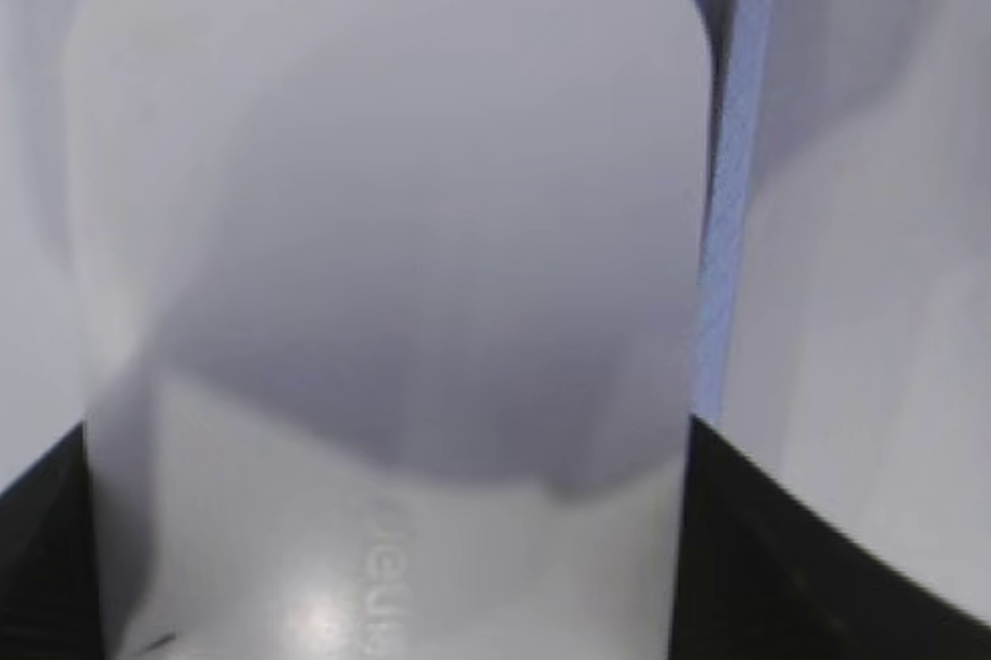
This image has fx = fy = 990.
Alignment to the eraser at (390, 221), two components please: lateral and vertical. 0.1 cm to the right and 3.7 cm up should do it.
